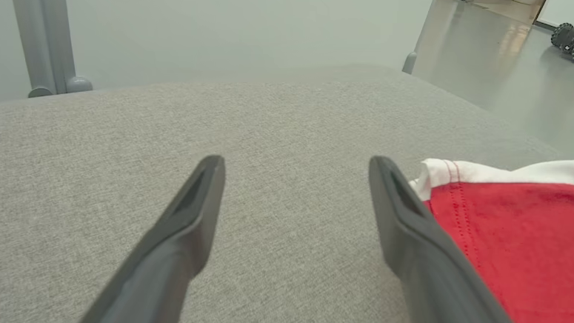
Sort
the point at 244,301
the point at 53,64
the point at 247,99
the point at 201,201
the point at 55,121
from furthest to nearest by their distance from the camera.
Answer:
1. the point at 53,64
2. the point at 247,99
3. the point at 55,121
4. the point at 244,301
5. the point at 201,201

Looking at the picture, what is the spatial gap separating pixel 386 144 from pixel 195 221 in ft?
0.973

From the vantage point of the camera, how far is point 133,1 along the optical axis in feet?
1.843

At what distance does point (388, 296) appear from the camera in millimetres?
210

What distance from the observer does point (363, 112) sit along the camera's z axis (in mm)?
404

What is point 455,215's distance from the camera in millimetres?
209

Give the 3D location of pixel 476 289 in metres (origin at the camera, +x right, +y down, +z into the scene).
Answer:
(0.036, 0.025, 0.069)

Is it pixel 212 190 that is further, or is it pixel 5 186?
pixel 5 186

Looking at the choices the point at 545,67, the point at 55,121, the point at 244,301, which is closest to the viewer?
the point at 244,301

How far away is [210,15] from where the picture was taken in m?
0.648

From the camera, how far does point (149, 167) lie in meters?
0.249

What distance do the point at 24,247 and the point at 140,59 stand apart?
1.668ft

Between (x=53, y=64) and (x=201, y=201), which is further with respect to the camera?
(x=53, y=64)

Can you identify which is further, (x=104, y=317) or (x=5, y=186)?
(x=5, y=186)

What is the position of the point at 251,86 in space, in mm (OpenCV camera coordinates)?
(-40, -85, 404)

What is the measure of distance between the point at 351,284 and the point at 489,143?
11.29 inches

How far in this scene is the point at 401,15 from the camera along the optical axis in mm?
937

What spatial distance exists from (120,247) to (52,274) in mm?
32

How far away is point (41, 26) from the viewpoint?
50.2 cm

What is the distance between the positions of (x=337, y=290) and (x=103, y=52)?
0.556m

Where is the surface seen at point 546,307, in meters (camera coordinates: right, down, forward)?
(0.129, 0.073, 0.178)

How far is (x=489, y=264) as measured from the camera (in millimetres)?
193

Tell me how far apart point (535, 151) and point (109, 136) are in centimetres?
44.2
